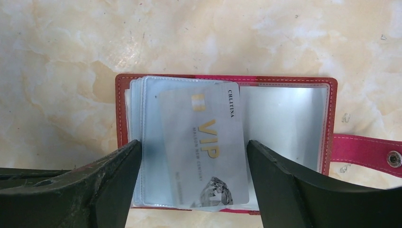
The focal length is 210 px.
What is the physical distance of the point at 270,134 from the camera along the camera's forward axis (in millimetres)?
141

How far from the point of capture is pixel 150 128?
0.461 ft

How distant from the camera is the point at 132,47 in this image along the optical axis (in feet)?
0.495

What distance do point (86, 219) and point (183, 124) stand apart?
76 millimetres

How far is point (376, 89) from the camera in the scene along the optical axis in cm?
14.9

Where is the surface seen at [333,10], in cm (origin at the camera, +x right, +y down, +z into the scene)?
(9.5, -7.5, 14.4)

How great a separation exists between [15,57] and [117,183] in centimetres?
13.6

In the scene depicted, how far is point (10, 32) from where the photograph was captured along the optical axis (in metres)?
0.152

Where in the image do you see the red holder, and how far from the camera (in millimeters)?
[284,114], 141 millimeters

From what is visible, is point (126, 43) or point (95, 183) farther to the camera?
point (126, 43)

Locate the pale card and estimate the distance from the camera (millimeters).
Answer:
(204, 147), 137 millimeters

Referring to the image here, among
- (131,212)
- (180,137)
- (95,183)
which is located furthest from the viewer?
(131,212)

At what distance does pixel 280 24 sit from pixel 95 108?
0.150 metres

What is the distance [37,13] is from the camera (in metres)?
0.150

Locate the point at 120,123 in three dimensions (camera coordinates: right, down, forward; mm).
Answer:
(-62, 6, 156)

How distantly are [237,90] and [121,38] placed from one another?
0.094m

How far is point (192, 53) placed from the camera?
150 mm

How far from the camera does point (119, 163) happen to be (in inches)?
4.19

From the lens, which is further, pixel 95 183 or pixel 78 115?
pixel 78 115
